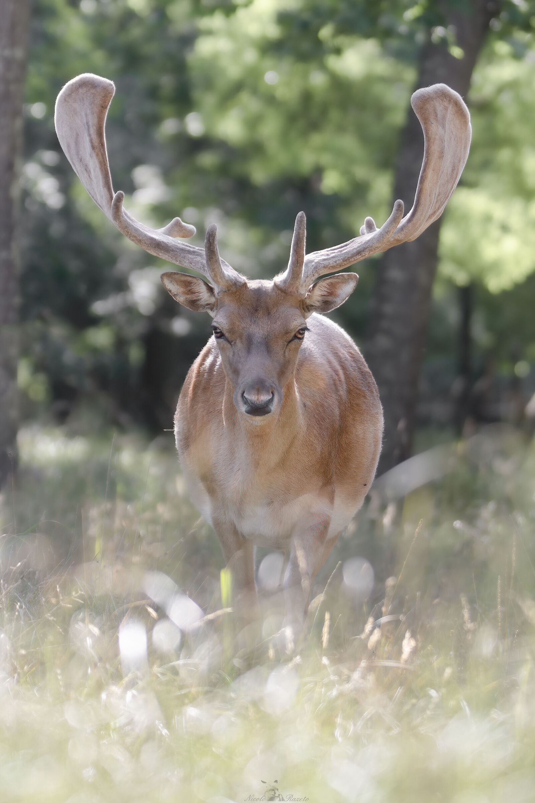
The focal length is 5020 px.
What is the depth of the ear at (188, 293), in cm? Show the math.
Edge pixels: (161, 281), (216, 301)
Real size ≈ 10.0 cm
Size in the image = √((216 - 161)² + (301 - 281)²) = 59 px
Distance from the camera = focal length · real size / size in the image = 5020 · 10.0 / 59 = 850.8 cm
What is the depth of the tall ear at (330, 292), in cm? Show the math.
Edge pixels: (302, 301), (356, 284)
Real size ≈ 9.7 cm
Size in the image = √((356 - 302)² + (301 - 284)²) = 57 px
Distance from the camera = focal length · real size / size in the image = 5020 · 9.7 / 57 = 854.3 cm
